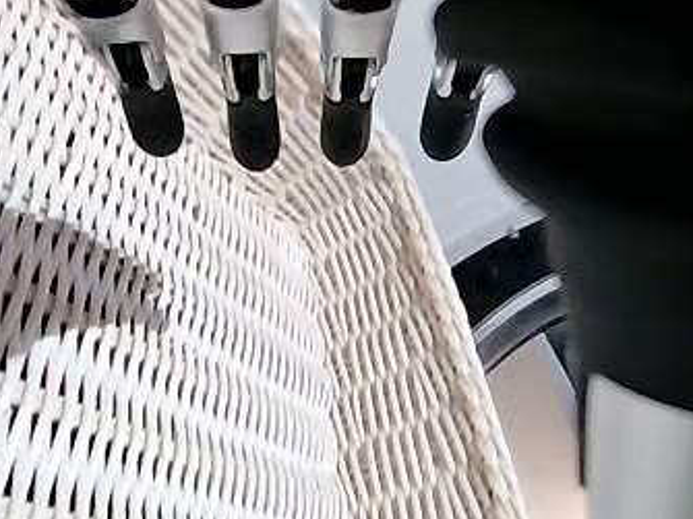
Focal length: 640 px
From the camera's viewpoint, the closer of the spot at (447, 327) and the spot at (185, 307) is the spot at (185, 307).
The spot at (245, 460) sits 19.5 centimetres from the camera.
The spot at (400, 174) is at a depth of 31.8 centimetres.
Measured from the camera, the spot at (87, 429) is 14.7 centimetres away.
The spot at (627, 385) lies at a distance from the spot at (185, 307) of about 16.1 centimetres.
Looking at the spot at (377, 154) and the spot at (627, 385), what sits nearer the lens is the spot at (627, 385).
The 3D distance between the spot at (245, 460) and the spot at (400, 174) comes to 16.9 centimetres.
The segment joining the spot at (447, 327) and the spot at (377, 154) has a length of 8.9 centimetres.
